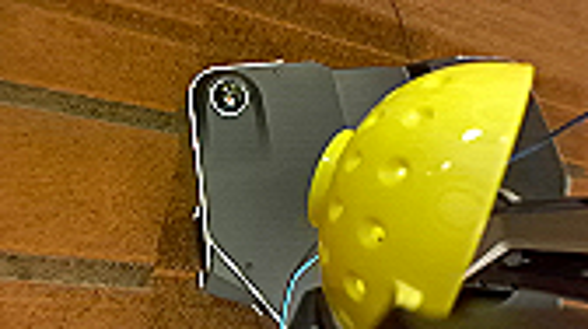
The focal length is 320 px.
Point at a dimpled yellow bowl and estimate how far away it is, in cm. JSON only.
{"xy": [421, 190], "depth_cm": 7.3}
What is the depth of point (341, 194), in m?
0.09
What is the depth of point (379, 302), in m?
0.08
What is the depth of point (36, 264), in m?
0.60
